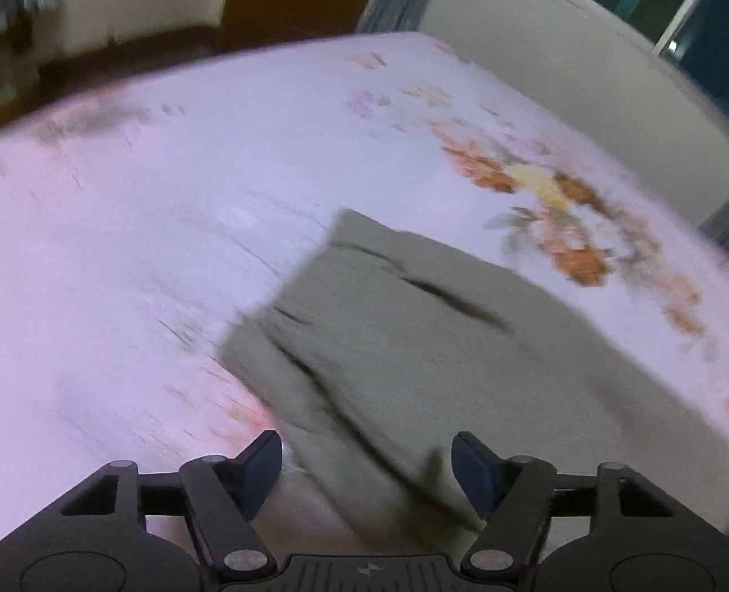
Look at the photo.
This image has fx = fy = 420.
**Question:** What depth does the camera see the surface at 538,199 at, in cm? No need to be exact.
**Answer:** approx. 52 centimeters

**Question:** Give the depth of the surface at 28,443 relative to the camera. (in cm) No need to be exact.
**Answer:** approx. 14 centimeters

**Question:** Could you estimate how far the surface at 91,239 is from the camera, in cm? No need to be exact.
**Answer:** approx. 23 centimeters

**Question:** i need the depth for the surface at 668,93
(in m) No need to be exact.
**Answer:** approx. 1.34 meters

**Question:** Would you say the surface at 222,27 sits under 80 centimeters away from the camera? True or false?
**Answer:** false

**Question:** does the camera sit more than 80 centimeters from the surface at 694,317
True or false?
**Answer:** false

